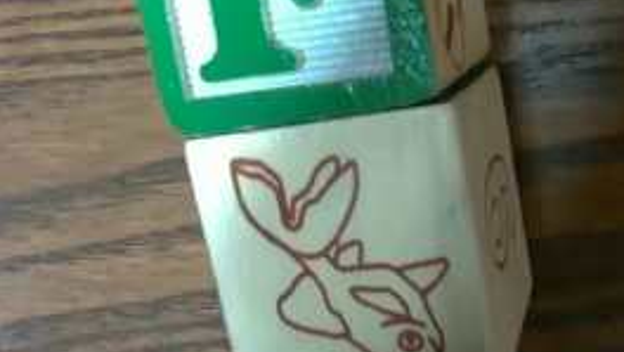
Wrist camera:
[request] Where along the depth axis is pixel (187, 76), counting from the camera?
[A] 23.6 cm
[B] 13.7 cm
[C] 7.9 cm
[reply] C
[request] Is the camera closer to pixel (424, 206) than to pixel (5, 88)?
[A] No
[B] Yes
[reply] B
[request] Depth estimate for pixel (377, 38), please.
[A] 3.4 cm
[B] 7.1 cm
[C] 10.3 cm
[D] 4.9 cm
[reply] B
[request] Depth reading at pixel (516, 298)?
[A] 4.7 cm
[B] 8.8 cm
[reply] B
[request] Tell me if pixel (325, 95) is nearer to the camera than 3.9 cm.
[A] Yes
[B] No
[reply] B
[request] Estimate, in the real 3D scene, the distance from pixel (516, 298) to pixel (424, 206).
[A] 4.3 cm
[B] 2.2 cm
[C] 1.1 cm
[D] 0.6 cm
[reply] B
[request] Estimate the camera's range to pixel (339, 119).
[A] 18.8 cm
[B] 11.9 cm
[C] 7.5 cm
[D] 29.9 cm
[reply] C
